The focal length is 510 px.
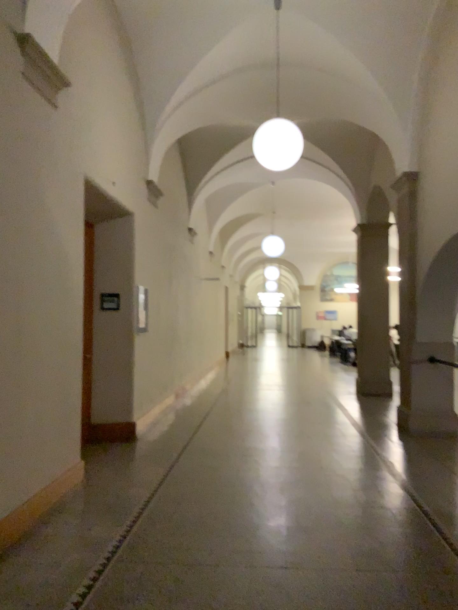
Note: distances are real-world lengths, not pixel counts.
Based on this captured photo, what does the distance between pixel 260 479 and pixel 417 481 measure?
4.38ft

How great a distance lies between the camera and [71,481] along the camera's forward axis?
407 centimetres

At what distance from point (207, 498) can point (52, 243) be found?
7.46 feet

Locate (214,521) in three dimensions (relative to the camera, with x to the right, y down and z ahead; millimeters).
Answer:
(-91, 1527, 3494)

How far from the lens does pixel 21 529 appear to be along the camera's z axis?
3.18m

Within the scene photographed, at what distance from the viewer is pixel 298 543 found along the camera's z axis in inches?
125

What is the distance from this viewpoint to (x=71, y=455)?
165 inches

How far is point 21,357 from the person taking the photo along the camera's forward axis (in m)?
3.39

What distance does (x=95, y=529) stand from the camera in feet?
11.0

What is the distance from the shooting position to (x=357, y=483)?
4281mm

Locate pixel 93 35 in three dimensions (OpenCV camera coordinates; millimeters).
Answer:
(-1304, -2539, 4945)

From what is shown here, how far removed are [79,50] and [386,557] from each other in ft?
15.1

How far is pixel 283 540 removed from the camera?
321cm

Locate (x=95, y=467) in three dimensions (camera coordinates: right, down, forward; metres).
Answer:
(-1.22, 1.55, 4.70)

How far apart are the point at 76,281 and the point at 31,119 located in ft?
4.67

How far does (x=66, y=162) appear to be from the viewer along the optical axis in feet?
13.6
